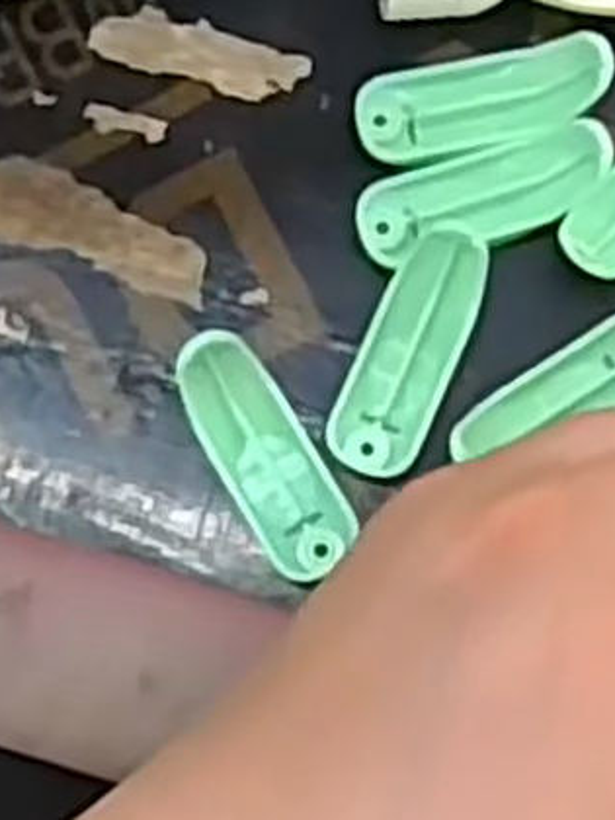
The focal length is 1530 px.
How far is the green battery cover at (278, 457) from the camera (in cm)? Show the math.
Edge pixels: (190, 338), (332, 570)
Actual size ≈ 4.3 cm
Size in pixels = √((332 − 190)² + (570 − 338)²) = 272 px
Distance = focal length × actual size ÷ size in pixels = 1530 × 4.3 ÷ 272 = 24.2 cm
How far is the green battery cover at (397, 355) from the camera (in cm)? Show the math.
Edge pixels: (462, 231), (358, 473)
Actual size ≈ 4.2 cm
Size in pixels = √((462 − 358)² + (473 − 231)²) = 263 px
Distance = focal length × actual size ÷ size in pixels = 1530 × 4.2 ÷ 263 = 24.4 cm
